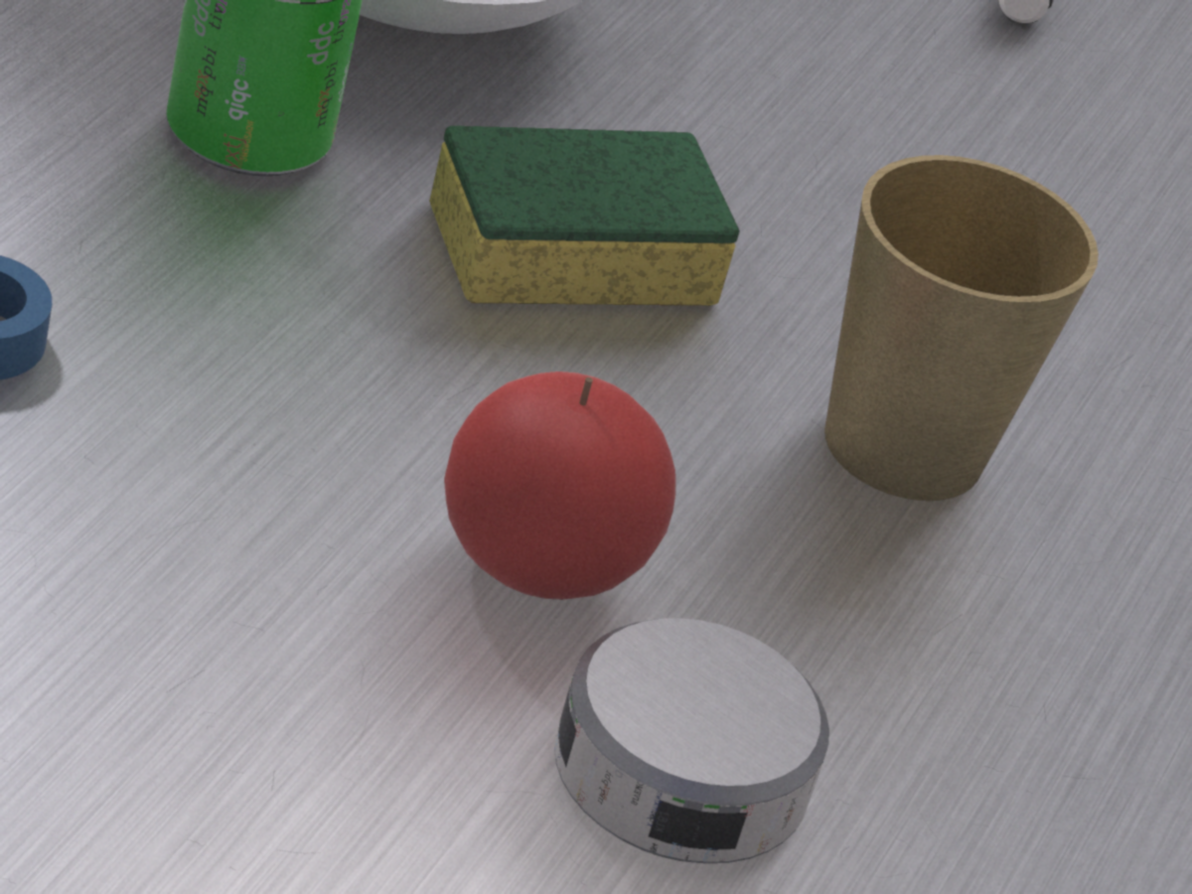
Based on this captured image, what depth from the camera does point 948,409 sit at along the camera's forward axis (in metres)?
1.259

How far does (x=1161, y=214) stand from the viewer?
1482 millimetres

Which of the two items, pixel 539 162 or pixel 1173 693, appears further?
pixel 539 162

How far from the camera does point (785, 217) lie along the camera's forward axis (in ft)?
4.656

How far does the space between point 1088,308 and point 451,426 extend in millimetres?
294

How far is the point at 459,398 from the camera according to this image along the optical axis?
4.203 feet

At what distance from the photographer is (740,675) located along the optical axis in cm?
114.2

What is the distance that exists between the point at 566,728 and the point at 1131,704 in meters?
0.221

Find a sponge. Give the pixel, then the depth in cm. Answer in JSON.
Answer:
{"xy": [582, 217], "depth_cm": 132.3}

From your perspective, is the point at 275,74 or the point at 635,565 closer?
the point at 635,565

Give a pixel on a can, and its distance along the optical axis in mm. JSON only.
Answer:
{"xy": [690, 740], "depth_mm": 1113}

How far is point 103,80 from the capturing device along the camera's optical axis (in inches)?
54.71

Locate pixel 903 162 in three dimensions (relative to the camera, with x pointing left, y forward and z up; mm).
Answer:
(-111, 1276, 103)

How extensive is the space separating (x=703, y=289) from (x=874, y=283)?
12.2 centimetres

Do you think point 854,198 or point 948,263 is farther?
point 854,198

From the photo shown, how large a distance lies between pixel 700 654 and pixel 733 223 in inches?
9.75

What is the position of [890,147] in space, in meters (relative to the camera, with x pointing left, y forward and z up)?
(-0.123, 1.477, 0.125)

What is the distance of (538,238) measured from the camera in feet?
4.309

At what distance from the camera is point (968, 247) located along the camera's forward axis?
130.2 cm
